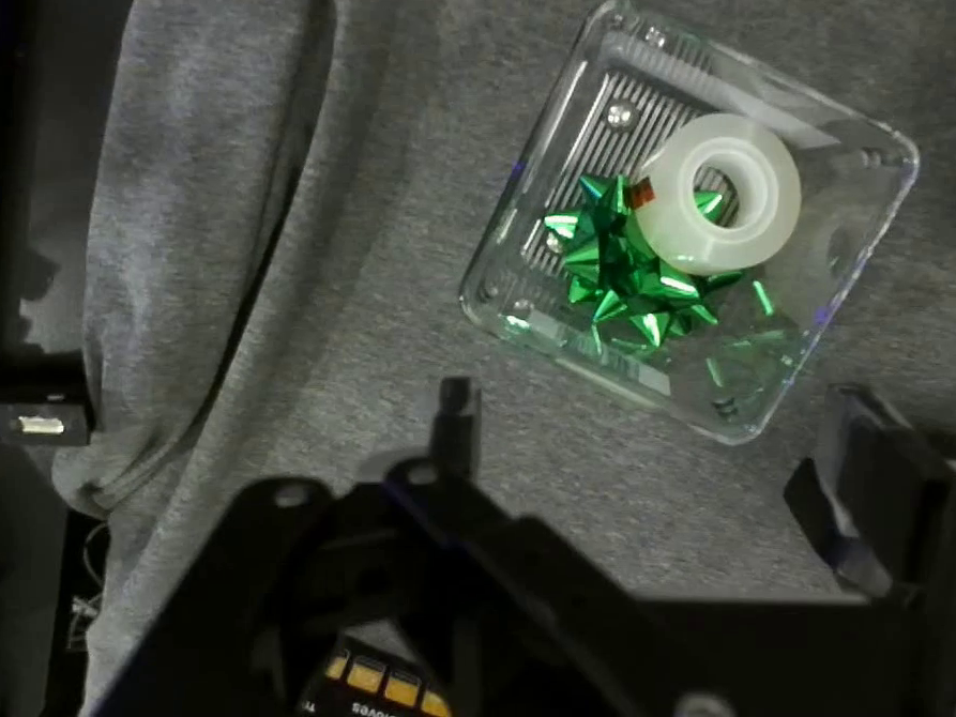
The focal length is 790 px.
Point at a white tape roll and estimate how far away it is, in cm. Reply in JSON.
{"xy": [723, 142], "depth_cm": 27.2}
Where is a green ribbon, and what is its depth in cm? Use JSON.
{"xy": [637, 290], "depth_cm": 28.5}
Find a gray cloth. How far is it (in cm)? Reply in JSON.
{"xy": [337, 76], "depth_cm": 27.3}
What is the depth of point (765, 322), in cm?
31.1
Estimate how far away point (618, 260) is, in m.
0.286
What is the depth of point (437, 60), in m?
0.292
